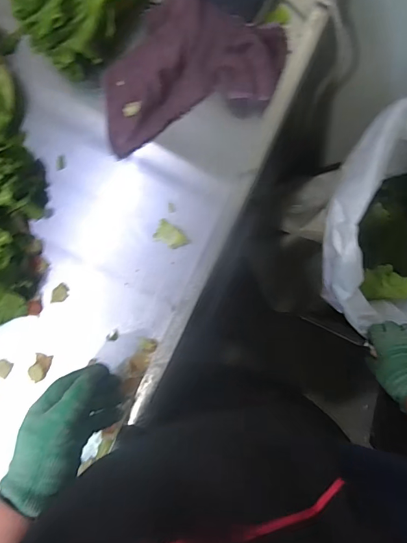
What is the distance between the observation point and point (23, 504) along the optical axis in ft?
1.041

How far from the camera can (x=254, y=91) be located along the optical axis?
0.433 m

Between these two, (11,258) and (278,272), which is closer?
(11,258)

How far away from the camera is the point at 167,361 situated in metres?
0.441

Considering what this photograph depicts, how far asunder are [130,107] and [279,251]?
623 millimetres

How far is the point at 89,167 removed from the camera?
1.394 metres

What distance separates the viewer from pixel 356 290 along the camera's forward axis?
1.958 feet

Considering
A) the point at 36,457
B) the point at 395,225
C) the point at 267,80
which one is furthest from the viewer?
the point at 395,225

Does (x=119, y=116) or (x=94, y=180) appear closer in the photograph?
(x=119, y=116)

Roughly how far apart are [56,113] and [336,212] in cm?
105.2

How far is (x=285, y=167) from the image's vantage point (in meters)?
0.998

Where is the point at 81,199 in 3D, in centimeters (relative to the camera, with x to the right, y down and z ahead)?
(-44.1, -26.2, 140.3)

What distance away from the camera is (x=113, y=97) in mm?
470

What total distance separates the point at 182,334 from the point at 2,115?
33.6cm

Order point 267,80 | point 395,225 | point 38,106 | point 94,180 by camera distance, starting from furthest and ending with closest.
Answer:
1. point 94,180
2. point 38,106
3. point 395,225
4. point 267,80

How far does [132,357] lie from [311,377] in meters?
0.906

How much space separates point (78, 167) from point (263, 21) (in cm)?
105.5

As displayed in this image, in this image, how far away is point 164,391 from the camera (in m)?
0.461

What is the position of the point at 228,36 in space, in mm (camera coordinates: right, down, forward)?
(27, -263, 426)

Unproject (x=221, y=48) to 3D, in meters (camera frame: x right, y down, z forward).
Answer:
(0.020, -0.251, 0.430)

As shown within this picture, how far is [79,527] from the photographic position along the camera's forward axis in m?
0.285

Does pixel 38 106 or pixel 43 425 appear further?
pixel 38 106

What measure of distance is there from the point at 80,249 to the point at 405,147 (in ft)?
3.598
